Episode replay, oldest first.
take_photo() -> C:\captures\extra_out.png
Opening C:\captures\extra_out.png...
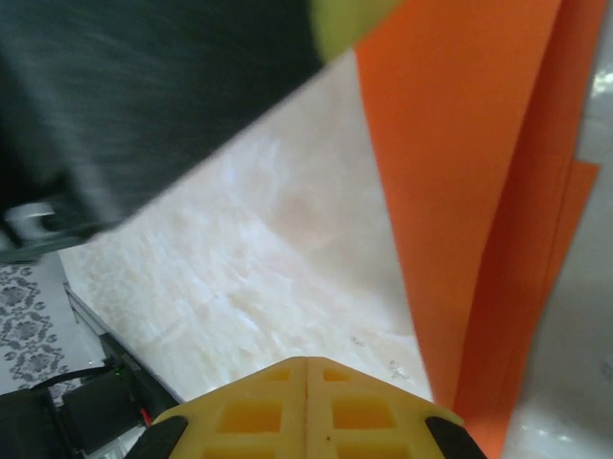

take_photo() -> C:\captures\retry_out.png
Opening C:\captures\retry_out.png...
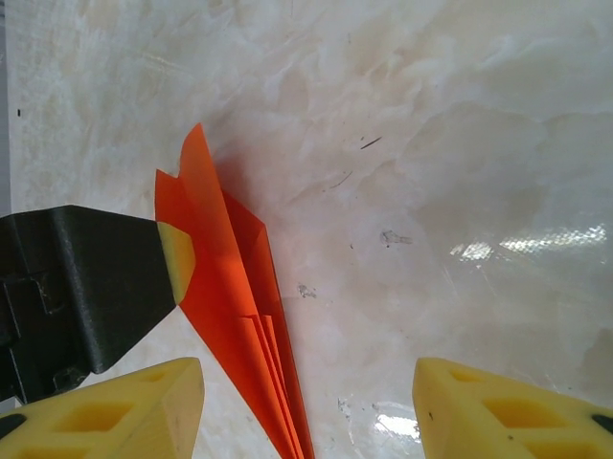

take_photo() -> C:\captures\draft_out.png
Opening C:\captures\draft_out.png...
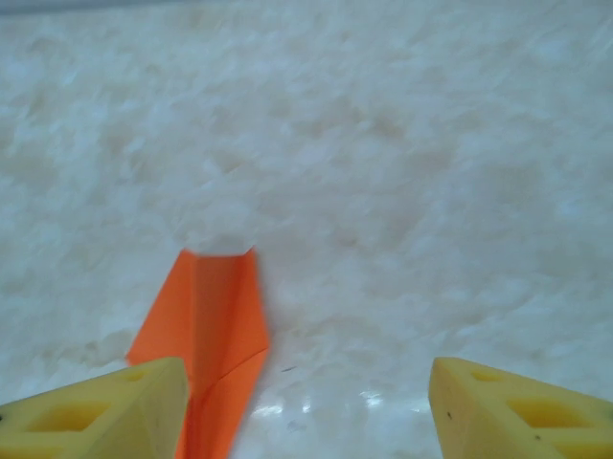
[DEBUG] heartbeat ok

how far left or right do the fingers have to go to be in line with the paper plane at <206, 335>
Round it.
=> Left 3 inches
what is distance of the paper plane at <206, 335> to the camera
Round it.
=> 12 inches
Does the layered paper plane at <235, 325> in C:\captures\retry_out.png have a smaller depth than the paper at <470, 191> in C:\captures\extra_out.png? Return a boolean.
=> False
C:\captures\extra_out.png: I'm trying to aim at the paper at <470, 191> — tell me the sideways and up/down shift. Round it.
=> Right 1 inch / up 2 inches
